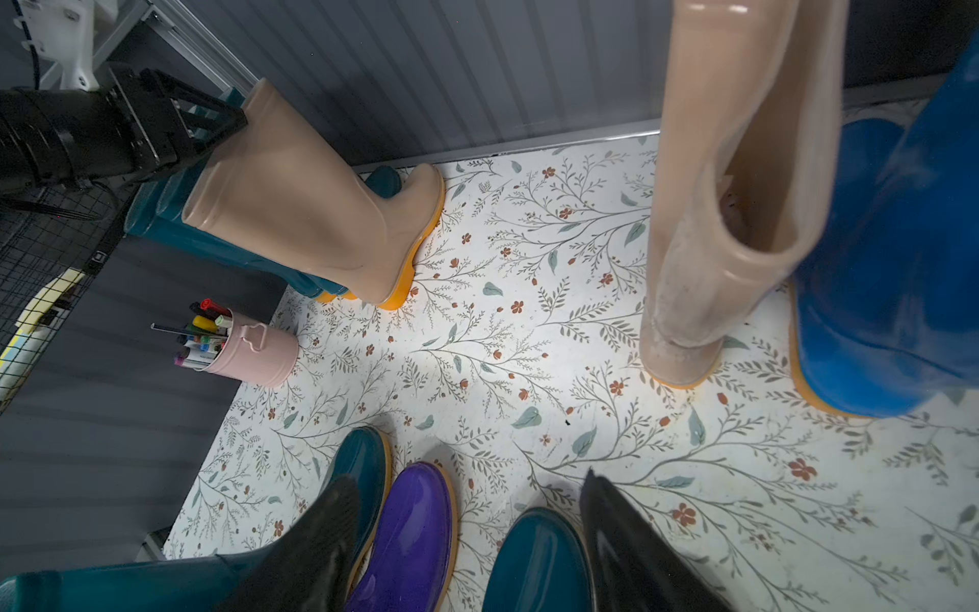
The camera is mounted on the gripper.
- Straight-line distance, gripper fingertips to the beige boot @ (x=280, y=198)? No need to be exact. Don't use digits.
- Fifteen inches
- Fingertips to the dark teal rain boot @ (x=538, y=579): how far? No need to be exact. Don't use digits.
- Nine inches
